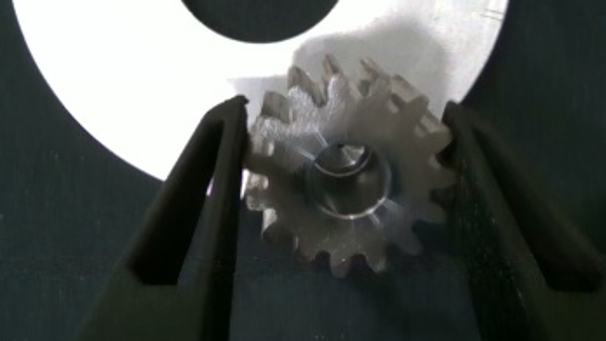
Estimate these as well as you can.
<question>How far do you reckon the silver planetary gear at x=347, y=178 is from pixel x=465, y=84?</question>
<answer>6 cm</answer>
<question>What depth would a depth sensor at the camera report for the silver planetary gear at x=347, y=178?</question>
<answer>11 cm</answer>
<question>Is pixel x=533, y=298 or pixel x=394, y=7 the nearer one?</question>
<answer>pixel x=533, y=298</answer>
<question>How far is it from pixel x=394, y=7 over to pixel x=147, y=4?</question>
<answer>7 cm</answer>
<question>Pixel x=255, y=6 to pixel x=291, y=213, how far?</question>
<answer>7 cm</answer>
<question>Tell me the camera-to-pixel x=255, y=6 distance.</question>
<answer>16 cm</answer>
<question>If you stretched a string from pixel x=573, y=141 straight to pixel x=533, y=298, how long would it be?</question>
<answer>10 cm</answer>
